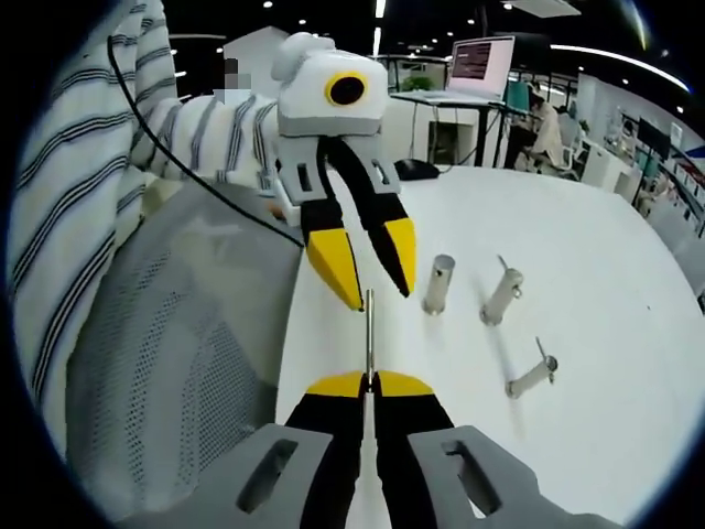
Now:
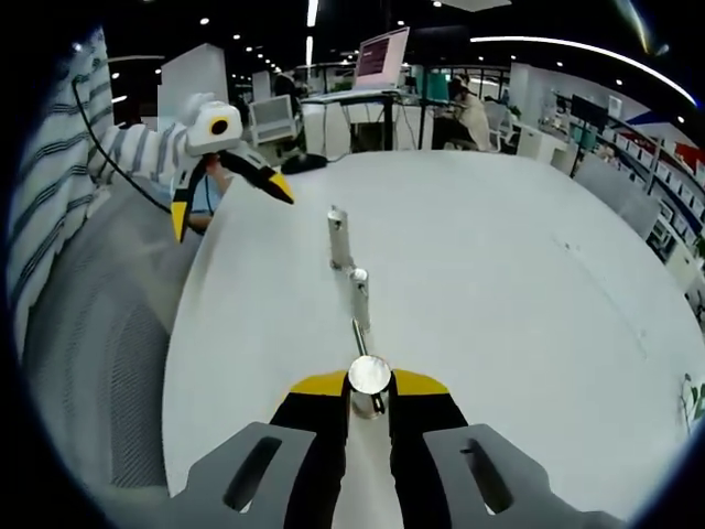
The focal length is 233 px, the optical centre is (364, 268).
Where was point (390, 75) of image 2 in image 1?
[494, 84]
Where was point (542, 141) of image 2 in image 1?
[609, 163]
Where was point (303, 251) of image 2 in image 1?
[444, 295]
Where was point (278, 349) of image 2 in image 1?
hidden
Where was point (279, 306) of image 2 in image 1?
[428, 366]
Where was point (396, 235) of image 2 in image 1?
[530, 286]
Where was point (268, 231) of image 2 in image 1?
hidden
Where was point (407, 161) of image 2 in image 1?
[515, 185]
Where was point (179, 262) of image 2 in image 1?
[275, 279]
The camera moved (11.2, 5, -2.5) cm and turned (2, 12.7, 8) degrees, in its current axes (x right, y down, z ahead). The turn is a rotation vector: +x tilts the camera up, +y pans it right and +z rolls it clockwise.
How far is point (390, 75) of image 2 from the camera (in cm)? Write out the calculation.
Match in image 1: (494, 84)
Lens distortion: too large to triangulate
Estimated depth ~ 54.9 cm
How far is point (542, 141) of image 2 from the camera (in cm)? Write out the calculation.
Match in image 1: (609, 163)
Lens distortion: too large to triangulate
Estimated depth ~ 208.2 cm
